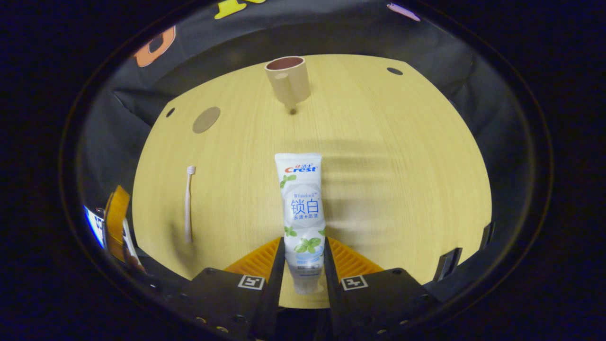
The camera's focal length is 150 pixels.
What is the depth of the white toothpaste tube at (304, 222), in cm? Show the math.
Real span ≈ 3.3 cm
Endpoints: (283, 224), (324, 221)
Apparent span = √((324 - 283)² + (224 - 221)²) = 41 px
Distance = focal length × real span / apparent span = 150 × 3.3 / 41 = 12.1 cm
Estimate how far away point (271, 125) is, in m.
0.288
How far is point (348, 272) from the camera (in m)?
0.072
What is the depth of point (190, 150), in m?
0.302
